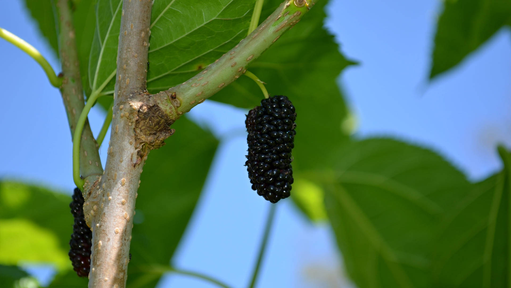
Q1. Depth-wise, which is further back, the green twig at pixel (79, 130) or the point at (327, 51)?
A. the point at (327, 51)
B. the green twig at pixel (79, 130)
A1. A.

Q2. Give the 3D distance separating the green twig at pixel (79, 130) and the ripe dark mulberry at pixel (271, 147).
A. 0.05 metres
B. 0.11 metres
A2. A.

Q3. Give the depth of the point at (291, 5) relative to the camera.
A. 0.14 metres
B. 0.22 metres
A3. A.

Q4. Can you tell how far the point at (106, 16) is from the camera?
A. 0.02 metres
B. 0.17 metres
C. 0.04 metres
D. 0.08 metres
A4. B.

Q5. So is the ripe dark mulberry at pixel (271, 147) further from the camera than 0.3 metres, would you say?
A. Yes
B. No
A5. B.

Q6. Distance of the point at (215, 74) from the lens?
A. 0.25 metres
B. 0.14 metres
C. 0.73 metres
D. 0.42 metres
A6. B.

